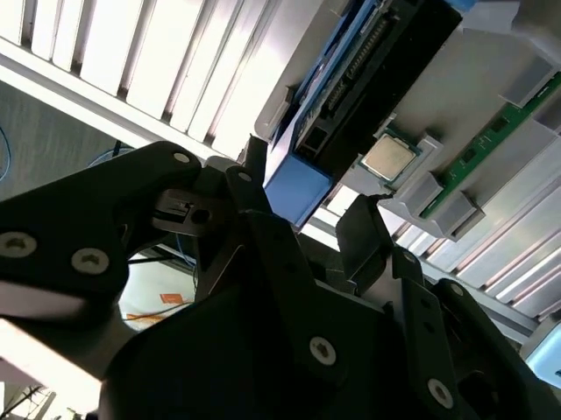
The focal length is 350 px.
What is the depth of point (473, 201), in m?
0.30
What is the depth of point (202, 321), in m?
0.07
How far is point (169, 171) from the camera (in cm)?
9.7
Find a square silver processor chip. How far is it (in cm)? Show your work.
Location: (388, 157)
Edge pixels: (375, 173), (401, 142)
Size in pixels = sqrt((401 - 375)^2 + (173 - 142)^2) = 40 px
Real size: about 3.1 cm
Distance = focal length * real size / size in pixels = 350 * 3.1 / 40 = 27.1 cm
